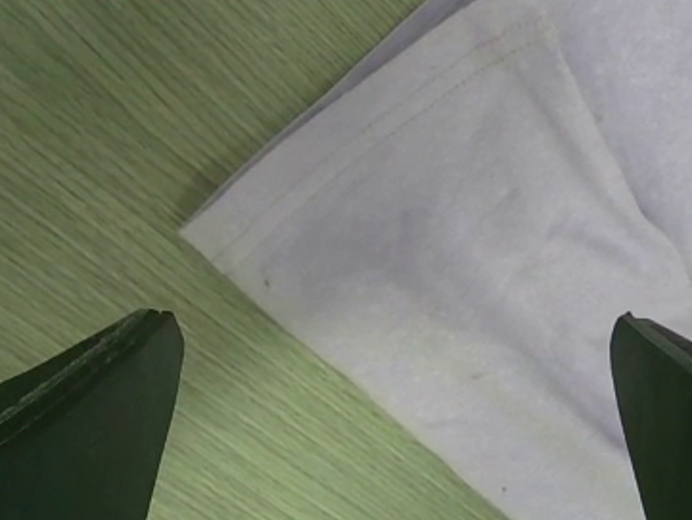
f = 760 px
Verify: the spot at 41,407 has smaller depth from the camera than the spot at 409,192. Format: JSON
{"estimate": true}
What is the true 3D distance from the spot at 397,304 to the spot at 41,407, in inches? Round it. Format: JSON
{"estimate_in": 6}
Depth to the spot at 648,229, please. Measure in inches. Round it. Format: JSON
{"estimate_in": 10}
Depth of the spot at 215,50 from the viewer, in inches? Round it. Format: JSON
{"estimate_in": 9}
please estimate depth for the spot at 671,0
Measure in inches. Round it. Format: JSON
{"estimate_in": 10}
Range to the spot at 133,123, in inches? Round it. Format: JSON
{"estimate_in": 9}
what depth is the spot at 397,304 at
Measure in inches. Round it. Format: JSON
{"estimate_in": 9}
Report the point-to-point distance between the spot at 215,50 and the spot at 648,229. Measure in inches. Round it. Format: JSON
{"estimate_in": 6}
